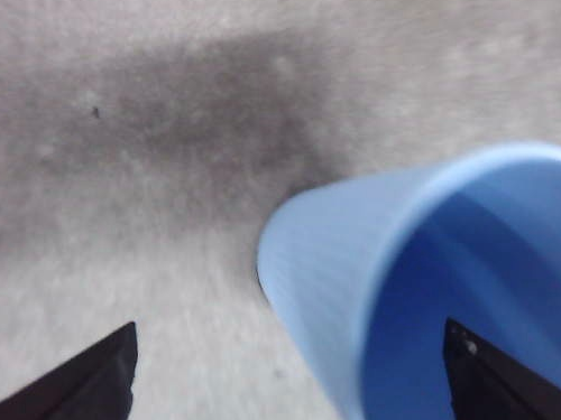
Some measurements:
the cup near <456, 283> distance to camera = 0.176 m.
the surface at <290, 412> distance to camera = 0.210 m.
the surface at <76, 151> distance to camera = 0.179 m.
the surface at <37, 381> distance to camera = 0.095 m.
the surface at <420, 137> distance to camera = 0.220 m.
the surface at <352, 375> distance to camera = 0.095 m.
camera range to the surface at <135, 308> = 0.188 m.
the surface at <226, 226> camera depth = 0.197 m.
